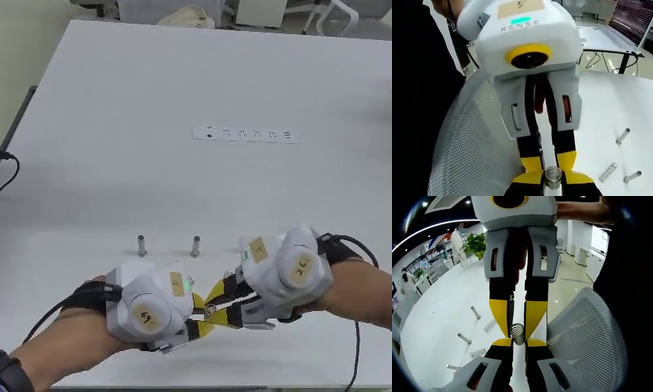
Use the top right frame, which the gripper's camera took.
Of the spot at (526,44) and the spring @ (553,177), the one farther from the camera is the spring @ (553,177).
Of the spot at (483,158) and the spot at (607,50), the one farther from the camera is the spot at (607,50).
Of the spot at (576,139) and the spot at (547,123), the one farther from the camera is the spot at (547,123).
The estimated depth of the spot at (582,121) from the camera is three hundred six millimetres.
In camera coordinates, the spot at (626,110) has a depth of two hundred ninety-six millimetres.
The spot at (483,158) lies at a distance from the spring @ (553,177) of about one hundred seventy-nine millimetres.
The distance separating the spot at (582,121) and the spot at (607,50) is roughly two hundred sixty-nine millimetres.
